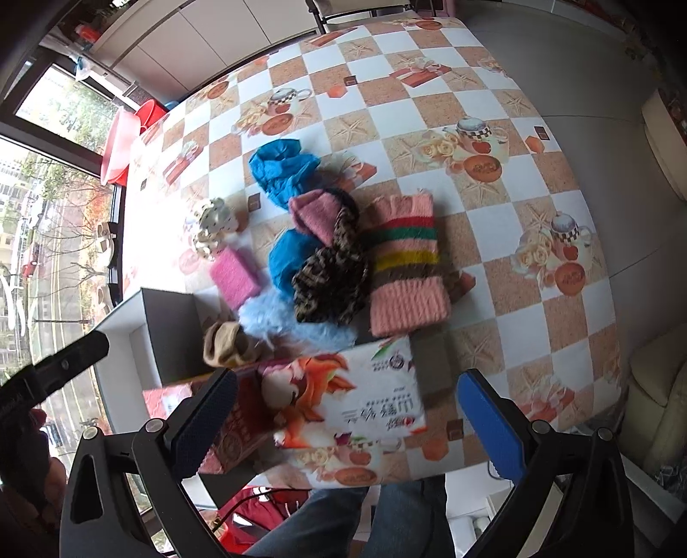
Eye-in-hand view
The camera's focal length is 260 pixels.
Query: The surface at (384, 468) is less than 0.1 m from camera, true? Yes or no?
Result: no
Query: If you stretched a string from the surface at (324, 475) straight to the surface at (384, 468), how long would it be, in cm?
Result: Somewhere around 7.8 cm.
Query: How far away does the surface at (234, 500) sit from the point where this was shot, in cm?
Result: Its depth is about 55.2 cm.
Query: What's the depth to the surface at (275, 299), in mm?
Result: Its depth is about 268 mm.
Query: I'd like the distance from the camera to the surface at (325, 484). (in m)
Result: Roughly 0.277 m from the viewpoint.
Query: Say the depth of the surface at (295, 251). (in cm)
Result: Depth: 24.3 cm.
